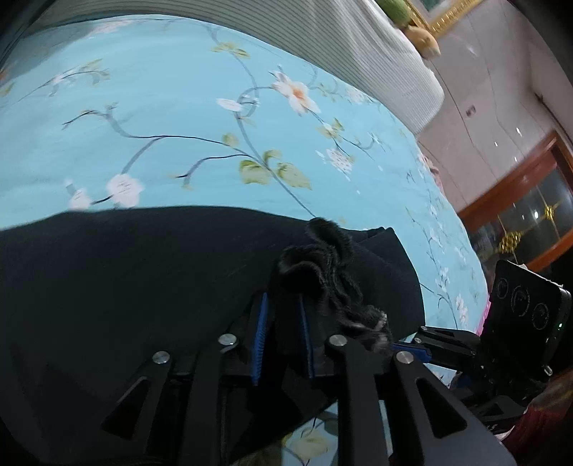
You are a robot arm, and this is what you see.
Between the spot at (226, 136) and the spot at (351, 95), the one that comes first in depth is the spot at (226, 136).
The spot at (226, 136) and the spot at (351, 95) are 420 mm apart.
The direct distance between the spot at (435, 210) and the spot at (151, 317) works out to 581 mm.
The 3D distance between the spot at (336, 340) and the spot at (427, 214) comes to 445 mm.
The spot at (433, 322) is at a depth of 234 mm.
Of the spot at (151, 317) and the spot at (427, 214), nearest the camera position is the spot at (151, 317).
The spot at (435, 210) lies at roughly 448 mm from the camera.
